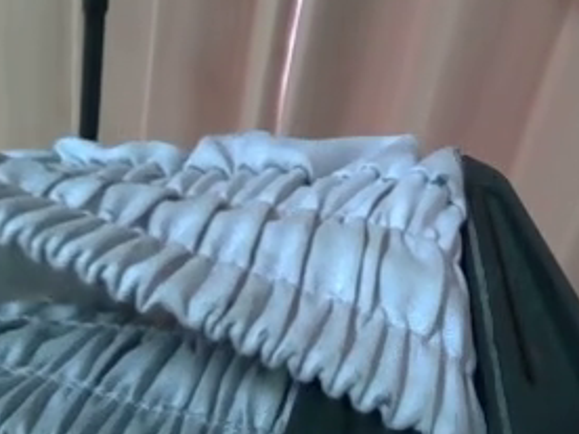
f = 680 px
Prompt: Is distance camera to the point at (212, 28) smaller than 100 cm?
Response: yes

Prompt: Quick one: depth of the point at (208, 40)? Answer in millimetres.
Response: 822 mm

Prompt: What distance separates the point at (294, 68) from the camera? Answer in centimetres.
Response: 79.6 cm

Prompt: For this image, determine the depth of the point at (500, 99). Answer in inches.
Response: 26.0 in

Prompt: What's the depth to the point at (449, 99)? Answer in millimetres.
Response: 713 mm

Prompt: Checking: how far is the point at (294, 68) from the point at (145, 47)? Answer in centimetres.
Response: 19.9 cm

